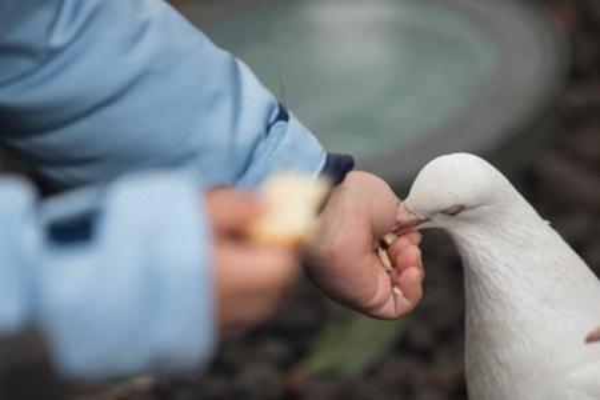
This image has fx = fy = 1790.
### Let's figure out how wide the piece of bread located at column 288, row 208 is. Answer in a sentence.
The real width of the piece of bread located at column 288, row 208 is roughly 1.6 in.

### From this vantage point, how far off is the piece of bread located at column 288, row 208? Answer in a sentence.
In camera coordinates, the piece of bread located at column 288, row 208 has a depth of 33.8 in.

